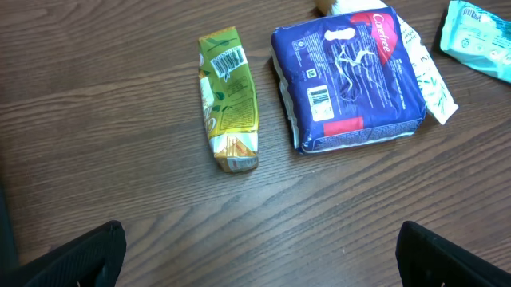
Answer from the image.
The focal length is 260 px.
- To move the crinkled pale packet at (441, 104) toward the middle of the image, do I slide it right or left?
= left
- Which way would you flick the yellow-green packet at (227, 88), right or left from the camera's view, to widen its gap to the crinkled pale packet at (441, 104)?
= left
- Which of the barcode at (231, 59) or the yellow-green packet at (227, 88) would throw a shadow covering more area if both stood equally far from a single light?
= the yellow-green packet
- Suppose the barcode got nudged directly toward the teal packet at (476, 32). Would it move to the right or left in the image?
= right
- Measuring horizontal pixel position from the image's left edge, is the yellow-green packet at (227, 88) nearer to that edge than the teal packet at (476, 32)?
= yes
